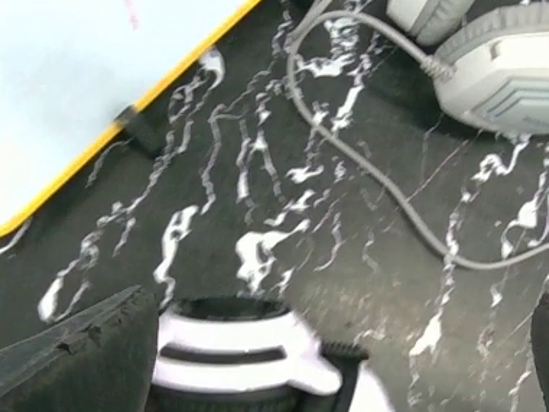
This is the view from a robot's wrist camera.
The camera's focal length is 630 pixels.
Query: What's the straight distance from the spot at pixel x=398, y=179 over to the spot at pixel x=296, y=219 (centimeters)? Number only.
Result: 7.4
Query: Does the spot at pixel x=398, y=179 fall at a range of less than 21 centimetres from the camera? True or false?
Result: false
Query: Compute the depth of the spot at pixel x=210, y=149 in camera coordinates. Answer in centimeters. Number only.
Result: 42.7
Query: I'd like the distance from the camera to the spot at pixel x=210, y=126. Answer in centimeters. Number only.
Result: 43.0
Query: What is the distance between the camera and the spot at pixel x=545, y=206 (centimeters)? Number only.
Result: 41.6
Query: camera to the spot at pixel x=398, y=360 distance pls
Answer in centimeters. Number only.
Result: 39.8
Query: Say the depth of the spot at pixel x=296, y=219. Answer in centimeters. Number only.
Result: 41.7
